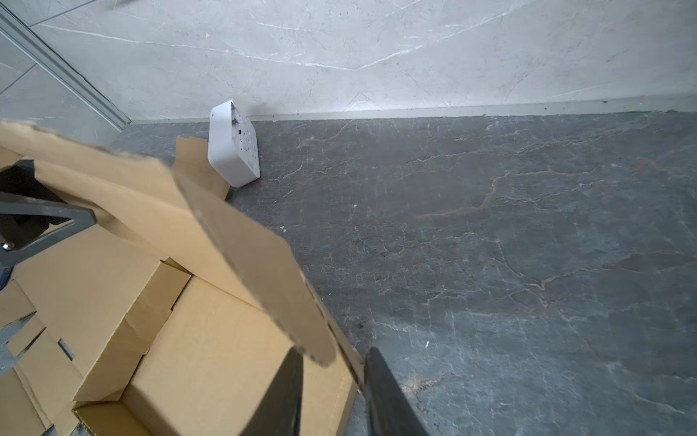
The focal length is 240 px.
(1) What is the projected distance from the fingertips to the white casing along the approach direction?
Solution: 11.9 inches
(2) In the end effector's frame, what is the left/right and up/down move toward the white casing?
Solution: 5.6 inches to the left / 0.1 inches up
